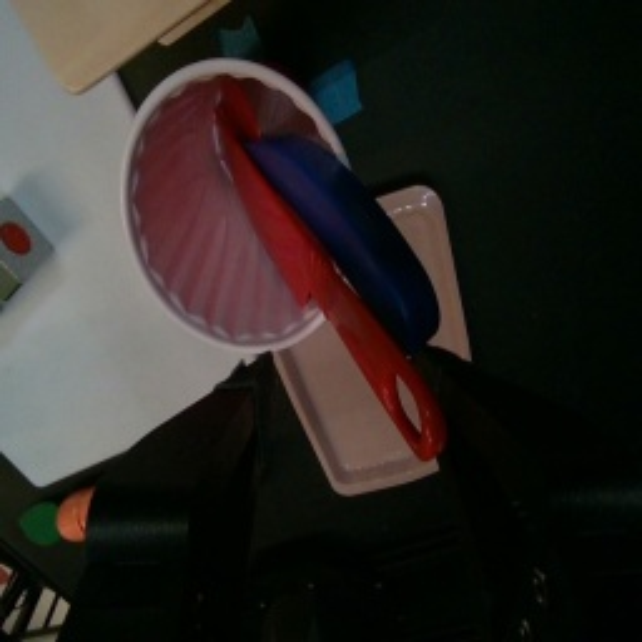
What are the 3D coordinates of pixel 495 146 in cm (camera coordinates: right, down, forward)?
(11.4, -8.7, 25.9)

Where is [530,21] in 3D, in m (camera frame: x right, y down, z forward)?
(0.122, -0.132, 0.228)

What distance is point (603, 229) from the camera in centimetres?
28.5

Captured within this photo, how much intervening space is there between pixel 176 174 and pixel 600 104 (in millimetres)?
262

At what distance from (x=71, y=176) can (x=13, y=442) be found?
230mm

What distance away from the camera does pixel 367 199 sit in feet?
0.465

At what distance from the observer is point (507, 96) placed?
0.806 ft

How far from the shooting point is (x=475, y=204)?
276 mm

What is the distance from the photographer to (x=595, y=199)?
0.903 ft

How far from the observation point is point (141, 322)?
31.4cm

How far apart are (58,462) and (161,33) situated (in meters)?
0.368

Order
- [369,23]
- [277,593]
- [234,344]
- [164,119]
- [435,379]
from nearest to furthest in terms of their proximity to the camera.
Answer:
[435,379], [164,119], [234,344], [369,23], [277,593]

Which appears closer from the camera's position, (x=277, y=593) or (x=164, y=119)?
(x=164, y=119)

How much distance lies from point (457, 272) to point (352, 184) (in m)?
0.179

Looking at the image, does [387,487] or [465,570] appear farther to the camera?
[465,570]

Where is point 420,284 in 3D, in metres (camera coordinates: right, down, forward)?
(0.031, -0.009, 0.128)

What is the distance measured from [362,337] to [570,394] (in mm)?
305

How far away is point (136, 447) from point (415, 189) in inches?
8.81

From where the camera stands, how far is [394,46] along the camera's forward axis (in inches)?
9.19

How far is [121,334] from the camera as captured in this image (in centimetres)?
31.9

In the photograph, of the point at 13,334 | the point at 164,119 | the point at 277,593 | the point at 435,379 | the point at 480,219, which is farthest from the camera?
the point at 277,593

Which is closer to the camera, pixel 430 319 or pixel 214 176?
pixel 430 319

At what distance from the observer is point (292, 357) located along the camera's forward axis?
0.333 meters
